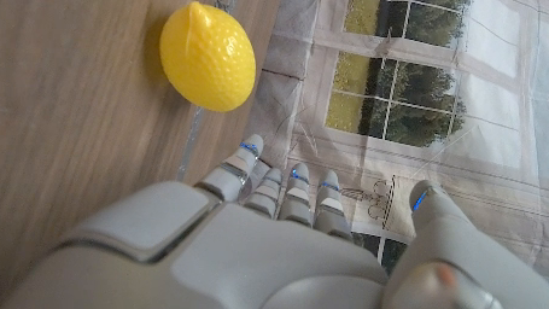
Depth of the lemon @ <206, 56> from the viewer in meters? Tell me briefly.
Its depth is about 0.164 m.
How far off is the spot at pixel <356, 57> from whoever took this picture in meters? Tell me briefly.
It's 0.533 m away.
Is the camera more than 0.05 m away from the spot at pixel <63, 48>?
Yes.
